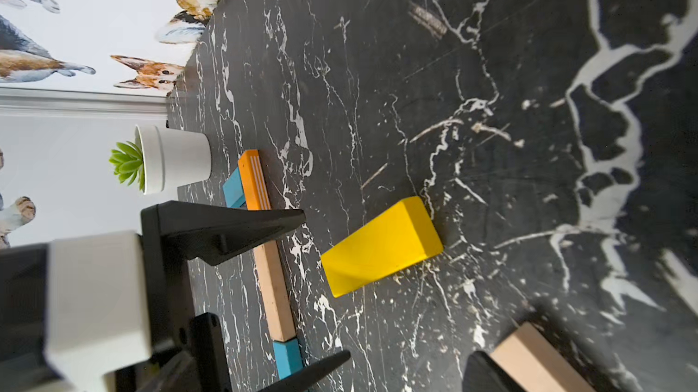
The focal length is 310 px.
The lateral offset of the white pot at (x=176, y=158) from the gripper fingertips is 21.5 cm to the left.
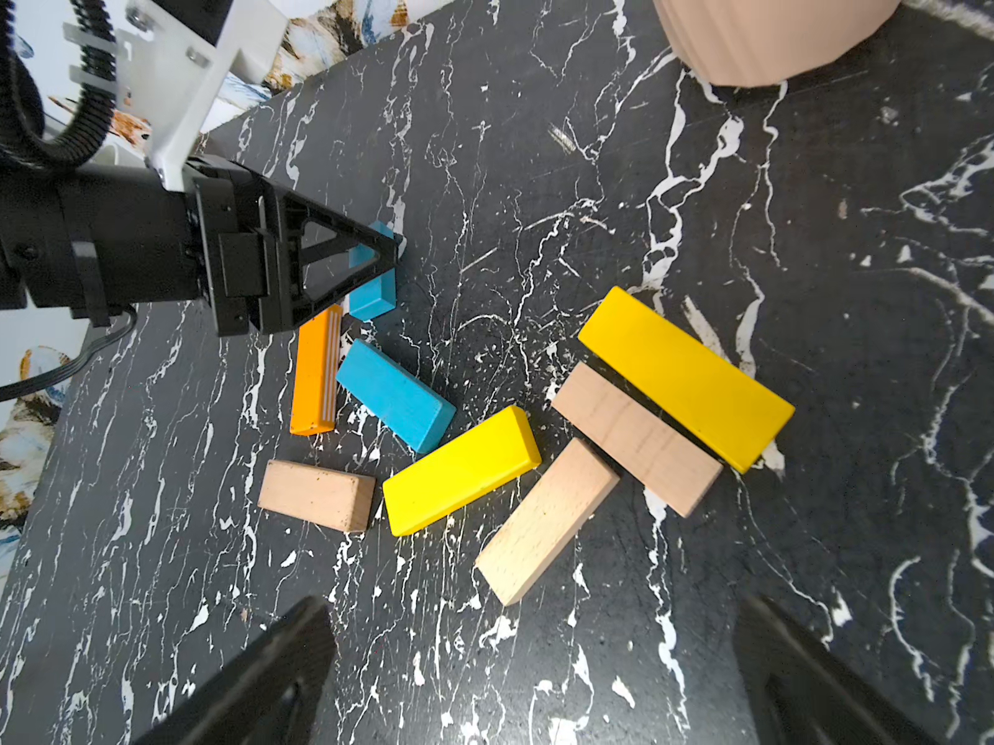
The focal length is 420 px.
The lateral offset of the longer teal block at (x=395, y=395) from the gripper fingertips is 8.6 cm to the left.
